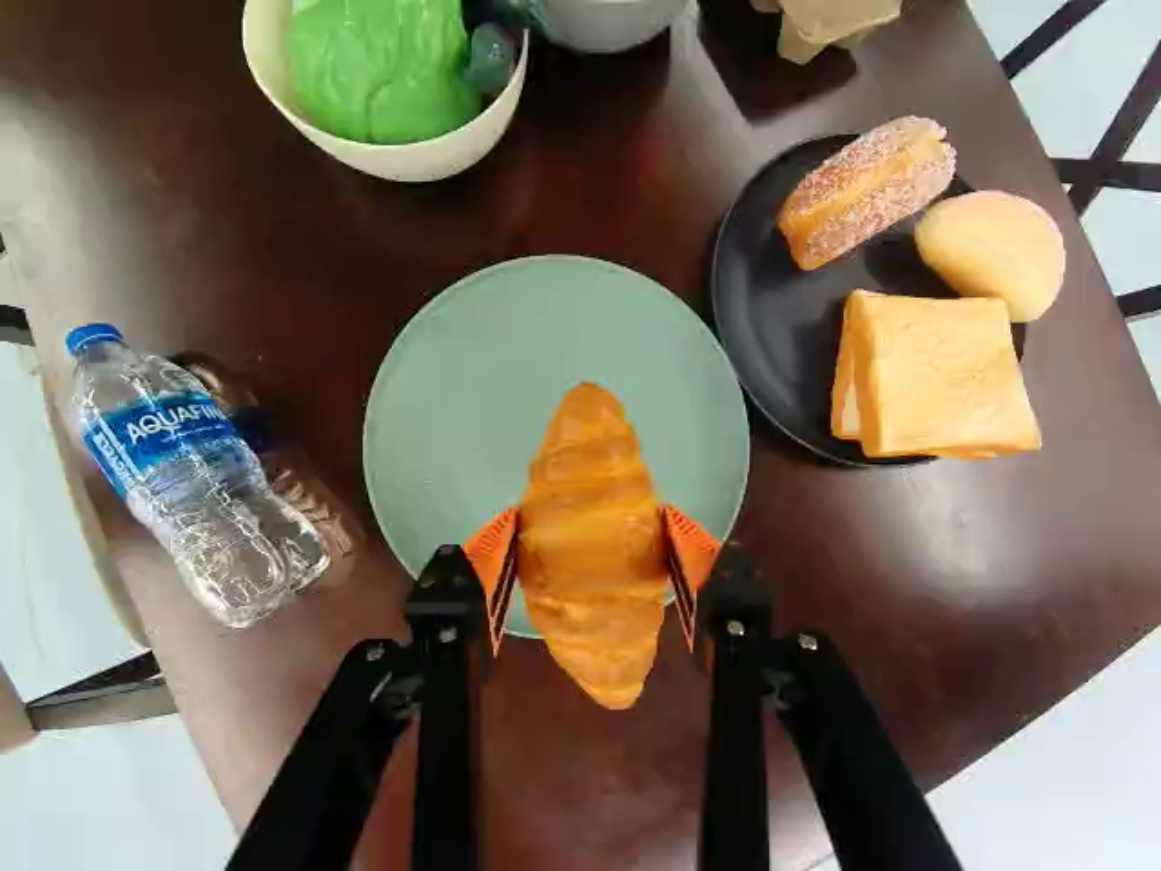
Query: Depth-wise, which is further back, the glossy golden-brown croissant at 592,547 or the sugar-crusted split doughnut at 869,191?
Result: sugar-crusted split doughnut
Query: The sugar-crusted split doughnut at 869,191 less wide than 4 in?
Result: yes
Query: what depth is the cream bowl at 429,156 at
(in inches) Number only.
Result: 10.2
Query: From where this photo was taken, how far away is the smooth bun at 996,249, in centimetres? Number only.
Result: 29.0
